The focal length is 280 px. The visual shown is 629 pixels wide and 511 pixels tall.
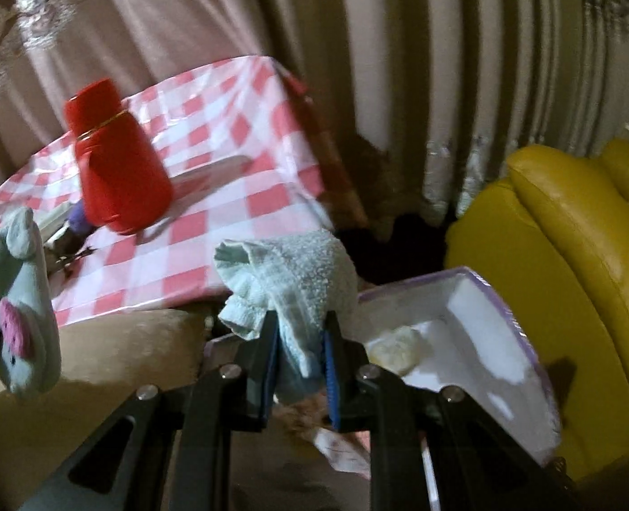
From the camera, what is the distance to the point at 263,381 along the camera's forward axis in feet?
0.245

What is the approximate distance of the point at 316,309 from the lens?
0.109m

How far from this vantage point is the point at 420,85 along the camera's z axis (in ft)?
2.095

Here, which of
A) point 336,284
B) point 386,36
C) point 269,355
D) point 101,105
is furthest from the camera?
point 386,36

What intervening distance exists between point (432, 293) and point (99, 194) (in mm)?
445

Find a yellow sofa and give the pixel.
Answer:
(567, 248)

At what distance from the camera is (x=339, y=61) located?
1.892 ft

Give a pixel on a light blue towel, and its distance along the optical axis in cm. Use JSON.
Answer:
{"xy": [298, 275], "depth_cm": 11.8}

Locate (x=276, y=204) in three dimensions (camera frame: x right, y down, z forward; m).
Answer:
(-0.048, -0.066, 0.348)

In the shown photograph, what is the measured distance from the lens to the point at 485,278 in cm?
52.2

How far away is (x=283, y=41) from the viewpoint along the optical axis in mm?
475

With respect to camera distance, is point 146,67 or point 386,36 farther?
point 146,67

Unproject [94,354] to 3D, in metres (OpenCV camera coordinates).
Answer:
(-0.181, 0.085, 0.165)

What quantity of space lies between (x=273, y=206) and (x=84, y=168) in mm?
267

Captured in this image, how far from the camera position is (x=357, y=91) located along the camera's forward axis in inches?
24.72

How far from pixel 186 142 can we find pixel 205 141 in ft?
0.196

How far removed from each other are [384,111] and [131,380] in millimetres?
743

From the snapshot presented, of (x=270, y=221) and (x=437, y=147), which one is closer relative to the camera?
(x=270, y=221)

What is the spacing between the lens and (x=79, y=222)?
0.355 m
